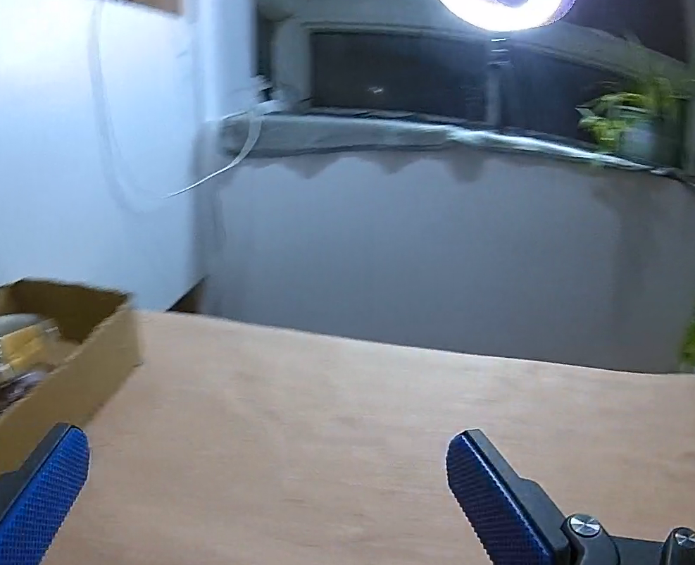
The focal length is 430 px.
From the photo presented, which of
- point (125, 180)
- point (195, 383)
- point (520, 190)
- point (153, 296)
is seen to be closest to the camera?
point (195, 383)

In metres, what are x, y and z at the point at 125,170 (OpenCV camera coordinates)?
(-0.312, -0.168, 0.552)

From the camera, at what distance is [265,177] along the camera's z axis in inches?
31.04

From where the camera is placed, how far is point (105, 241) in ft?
1.732

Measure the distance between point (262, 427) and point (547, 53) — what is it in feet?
5.091

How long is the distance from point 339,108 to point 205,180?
0.850 m

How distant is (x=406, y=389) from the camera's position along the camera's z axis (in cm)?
35.3

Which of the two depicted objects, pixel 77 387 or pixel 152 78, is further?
pixel 152 78

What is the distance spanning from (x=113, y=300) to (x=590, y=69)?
1.646 metres

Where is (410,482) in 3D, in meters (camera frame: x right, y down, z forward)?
(0.045, 0.127, 0.258)

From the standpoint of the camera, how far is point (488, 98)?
4.570 ft

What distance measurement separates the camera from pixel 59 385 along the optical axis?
0.229 metres

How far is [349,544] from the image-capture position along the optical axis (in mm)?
210

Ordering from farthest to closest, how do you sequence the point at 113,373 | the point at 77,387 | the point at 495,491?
1. the point at 113,373
2. the point at 77,387
3. the point at 495,491

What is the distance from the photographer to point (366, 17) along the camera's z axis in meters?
1.304

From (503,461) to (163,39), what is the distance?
74.6 centimetres

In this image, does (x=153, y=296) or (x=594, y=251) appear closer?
(x=153, y=296)

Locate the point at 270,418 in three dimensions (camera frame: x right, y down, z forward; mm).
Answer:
(-55, 100, 307)

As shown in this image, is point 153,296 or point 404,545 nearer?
point 404,545

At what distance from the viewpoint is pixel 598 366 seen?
836mm

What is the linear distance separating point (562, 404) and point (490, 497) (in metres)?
0.310

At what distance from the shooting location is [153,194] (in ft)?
2.093

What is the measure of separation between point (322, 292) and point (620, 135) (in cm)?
64.5
